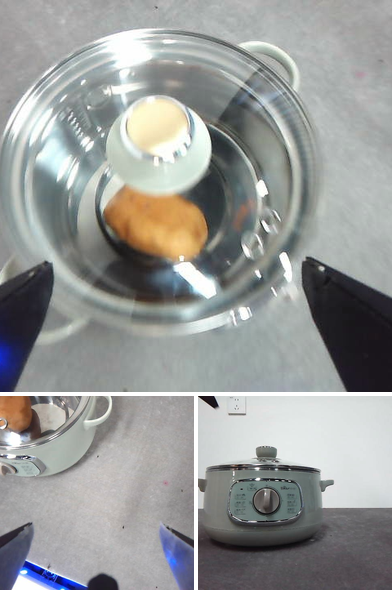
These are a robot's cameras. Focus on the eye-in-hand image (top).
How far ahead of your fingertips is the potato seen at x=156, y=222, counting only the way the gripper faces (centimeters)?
17
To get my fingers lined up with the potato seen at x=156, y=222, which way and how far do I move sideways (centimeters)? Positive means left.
+2
